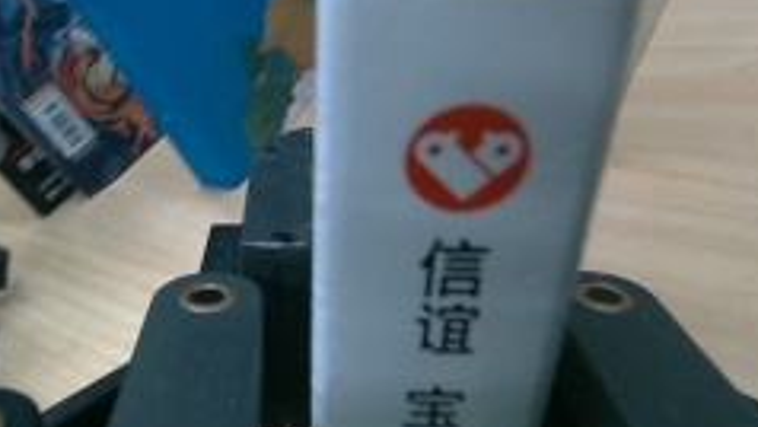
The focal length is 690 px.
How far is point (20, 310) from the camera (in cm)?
34.6
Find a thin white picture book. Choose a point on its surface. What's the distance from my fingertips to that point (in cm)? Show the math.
Where the fingertips would meet: at (362, 183), depth ≈ 11.2 cm
Thin white picture book: at (463, 240), depth ≈ 5.1 cm
Ahead = object depth − fingertip depth = 5.1 − 11.2 = -6.1 cm
Right of the fingertips ≈ 0.3 cm
Down from the fingertips ≈ 0.1 cm
Total distance = √(ahead² + right² + down²) = √((-6.1)² + 0.3² + 0.1²) = 6.1 cm
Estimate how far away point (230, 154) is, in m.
0.339
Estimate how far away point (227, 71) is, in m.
0.332
